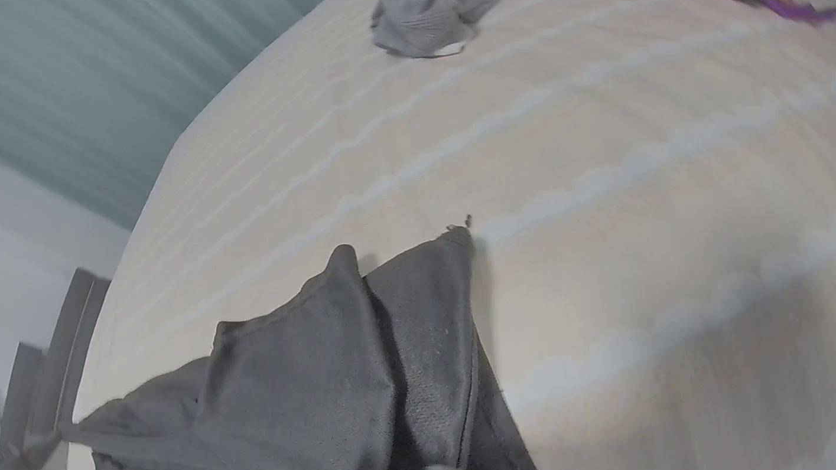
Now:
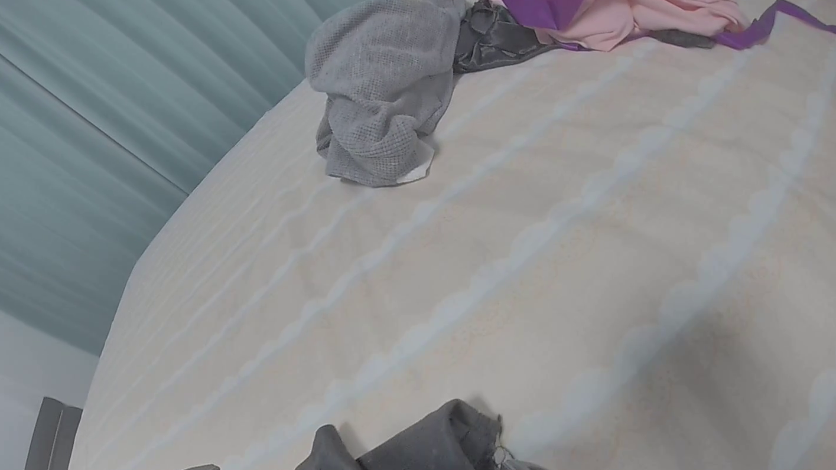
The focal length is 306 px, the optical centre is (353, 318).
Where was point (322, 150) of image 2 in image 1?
[374, 26]
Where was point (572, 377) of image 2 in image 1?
[535, 194]
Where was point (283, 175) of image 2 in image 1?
[335, 50]
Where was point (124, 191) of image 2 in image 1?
[173, 66]
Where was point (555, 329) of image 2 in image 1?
[530, 160]
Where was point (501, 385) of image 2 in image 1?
[476, 196]
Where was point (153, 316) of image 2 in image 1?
[195, 176]
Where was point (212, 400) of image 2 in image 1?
[241, 227]
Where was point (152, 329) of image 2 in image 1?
[193, 186]
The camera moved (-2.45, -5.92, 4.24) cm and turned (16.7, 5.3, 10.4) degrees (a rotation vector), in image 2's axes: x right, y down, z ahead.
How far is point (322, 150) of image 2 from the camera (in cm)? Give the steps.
In image 1: (374, 26)
Lens distortion: too large to triangulate
Depth by eye ≈ 35.6 cm
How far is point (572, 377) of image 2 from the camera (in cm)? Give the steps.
In image 1: (535, 194)
Lens distortion: too large to triangulate
Depth by eye ≈ 11.1 cm
